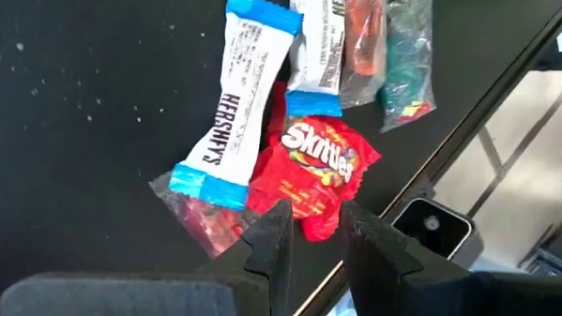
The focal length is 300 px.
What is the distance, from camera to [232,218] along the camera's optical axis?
0.15 metres

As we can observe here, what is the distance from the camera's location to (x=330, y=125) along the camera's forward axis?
0.16m

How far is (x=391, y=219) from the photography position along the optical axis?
0.667 feet

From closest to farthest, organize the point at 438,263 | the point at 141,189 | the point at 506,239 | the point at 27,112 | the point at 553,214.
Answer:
the point at 438,263
the point at 27,112
the point at 141,189
the point at 506,239
the point at 553,214

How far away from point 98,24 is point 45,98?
0.113 feet

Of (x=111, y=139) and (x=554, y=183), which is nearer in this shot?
(x=111, y=139)

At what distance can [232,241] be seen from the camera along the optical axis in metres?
0.15

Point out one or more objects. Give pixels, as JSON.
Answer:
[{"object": "pinkish clear pack", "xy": [204, 217]}]

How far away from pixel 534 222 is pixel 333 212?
253.3cm

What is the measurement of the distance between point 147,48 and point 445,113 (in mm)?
190

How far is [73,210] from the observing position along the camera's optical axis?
0.13 m

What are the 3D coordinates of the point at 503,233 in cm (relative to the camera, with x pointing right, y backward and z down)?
(141.6, -185.9, 47.7)

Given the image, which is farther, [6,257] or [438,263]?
[6,257]

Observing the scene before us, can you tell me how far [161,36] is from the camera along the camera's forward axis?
12.7cm

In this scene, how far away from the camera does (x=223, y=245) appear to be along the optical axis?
0.507 ft

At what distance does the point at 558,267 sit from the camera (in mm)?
1932

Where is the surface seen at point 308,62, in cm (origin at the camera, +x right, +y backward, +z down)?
(1.2, -13.7, -4.3)
